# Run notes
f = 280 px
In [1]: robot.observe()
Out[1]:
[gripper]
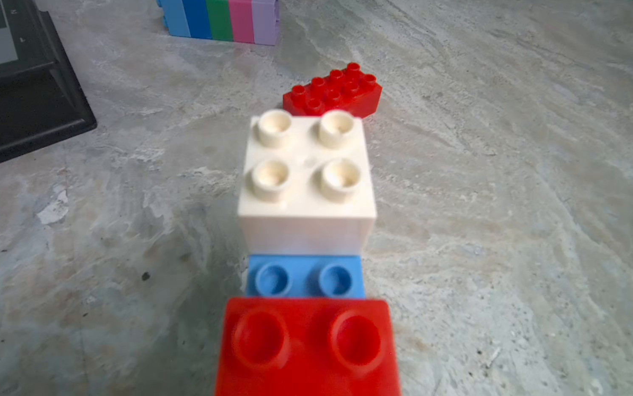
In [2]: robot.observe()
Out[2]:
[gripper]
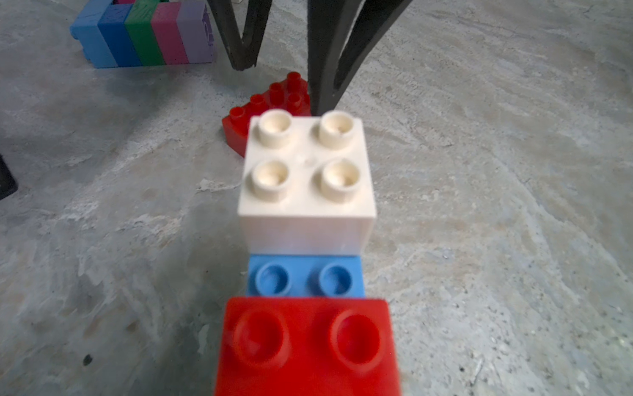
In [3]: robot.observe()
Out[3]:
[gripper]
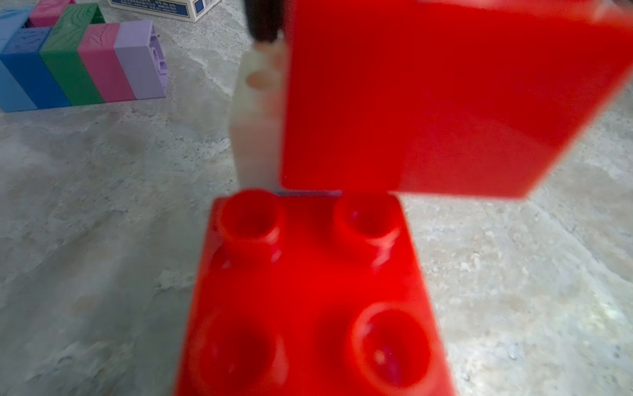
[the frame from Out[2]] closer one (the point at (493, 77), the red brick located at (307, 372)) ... the red brick located at (307, 372)
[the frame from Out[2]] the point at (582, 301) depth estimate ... 5.5 in
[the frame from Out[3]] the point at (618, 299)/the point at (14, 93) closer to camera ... the point at (618, 299)
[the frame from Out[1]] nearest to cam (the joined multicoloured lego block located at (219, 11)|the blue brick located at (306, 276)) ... the blue brick
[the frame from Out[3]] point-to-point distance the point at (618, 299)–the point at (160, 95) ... 10.2 in
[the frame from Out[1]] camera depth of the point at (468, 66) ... 10.2 in
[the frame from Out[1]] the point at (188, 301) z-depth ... 5.1 in
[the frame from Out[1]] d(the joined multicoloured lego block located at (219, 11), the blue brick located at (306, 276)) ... 10.0 in
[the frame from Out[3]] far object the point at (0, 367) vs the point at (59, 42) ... the point at (59, 42)
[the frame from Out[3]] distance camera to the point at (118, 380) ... 3.7 in
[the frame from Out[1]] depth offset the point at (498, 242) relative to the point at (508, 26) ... -6.0 in
